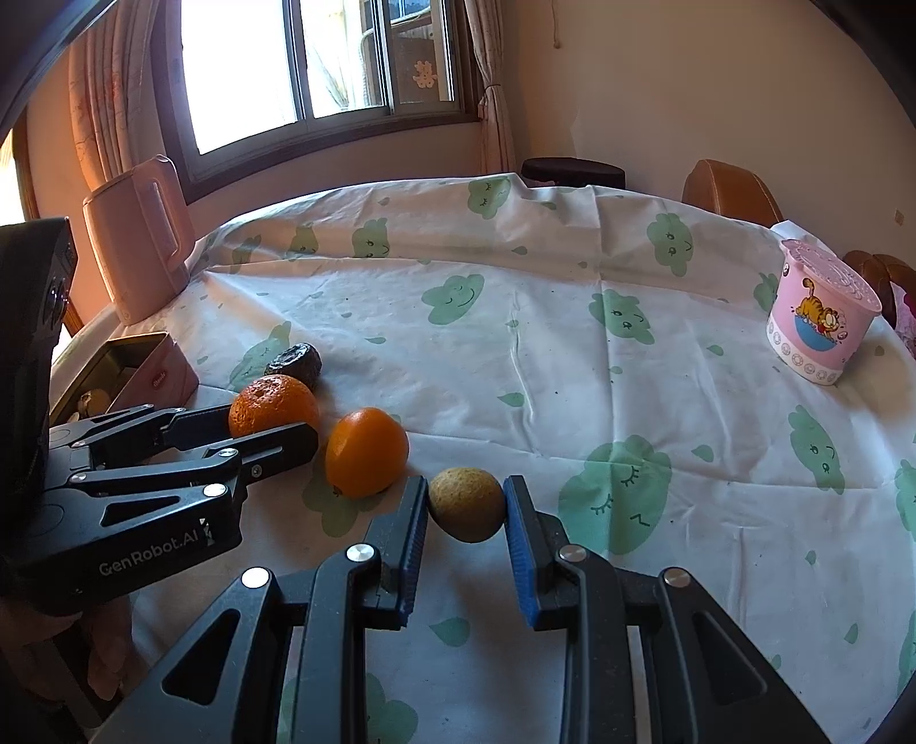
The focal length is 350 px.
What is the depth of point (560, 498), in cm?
13.6
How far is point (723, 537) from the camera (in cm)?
11.3
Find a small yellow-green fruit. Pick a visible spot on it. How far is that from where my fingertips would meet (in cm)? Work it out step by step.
Where the fingertips would meet: pixel (464, 491), depth ≈ 12.9 cm
Small yellow-green fruit: pixel (465, 497), depth ≈ 10.6 cm
Forward = object depth − fingertip depth = 10.6 − 12.9 = -2.3 cm
Right of the fingertips ≈ 0.0 cm
Down from the fingertips ≈ -0.5 cm
Total distance = √(forward² + right² + down²) = √((-2.3)² + 0.0² + (-0.5)²) = 2.4 cm
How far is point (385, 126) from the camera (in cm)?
127.6
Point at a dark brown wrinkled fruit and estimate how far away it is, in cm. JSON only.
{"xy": [300, 363], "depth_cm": 18.5}
